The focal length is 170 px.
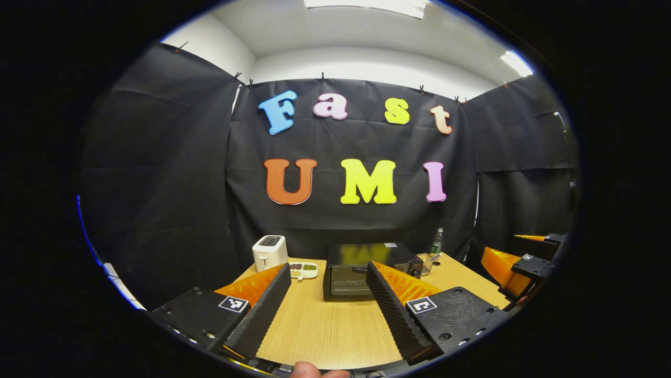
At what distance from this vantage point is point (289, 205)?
90.8cm

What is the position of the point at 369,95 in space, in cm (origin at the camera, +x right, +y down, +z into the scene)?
(24.3, -73.5, 86.7)

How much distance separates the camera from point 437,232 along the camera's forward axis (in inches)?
27.83

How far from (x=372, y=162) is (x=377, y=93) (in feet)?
1.77

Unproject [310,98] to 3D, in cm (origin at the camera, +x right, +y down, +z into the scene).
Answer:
(-12.4, -68.3, 85.7)

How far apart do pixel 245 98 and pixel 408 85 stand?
1.11m

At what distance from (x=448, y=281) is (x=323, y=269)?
0.58 m

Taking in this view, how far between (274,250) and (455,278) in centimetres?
79.4

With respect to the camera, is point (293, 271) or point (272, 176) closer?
point (293, 271)

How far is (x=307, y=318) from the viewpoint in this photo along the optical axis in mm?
389

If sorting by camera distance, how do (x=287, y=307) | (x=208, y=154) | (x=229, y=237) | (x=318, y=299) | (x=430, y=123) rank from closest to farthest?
(x=287, y=307) < (x=318, y=299) < (x=208, y=154) < (x=229, y=237) < (x=430, y=123)

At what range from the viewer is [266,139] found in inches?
33.91

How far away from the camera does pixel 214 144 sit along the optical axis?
0.67m

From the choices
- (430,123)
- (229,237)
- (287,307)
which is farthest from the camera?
(430,123)

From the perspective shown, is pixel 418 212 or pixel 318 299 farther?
pixel 418 212

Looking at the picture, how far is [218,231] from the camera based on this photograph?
29.00 inches

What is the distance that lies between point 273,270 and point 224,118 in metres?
0.95

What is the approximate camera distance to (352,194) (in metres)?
0.93

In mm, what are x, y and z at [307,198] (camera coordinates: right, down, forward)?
(-122, 4, 914)

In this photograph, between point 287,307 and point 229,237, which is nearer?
point 287,307

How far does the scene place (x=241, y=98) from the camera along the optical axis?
761mm

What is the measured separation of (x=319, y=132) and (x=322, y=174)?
10.79 inches

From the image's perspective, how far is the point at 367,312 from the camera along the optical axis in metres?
0.42
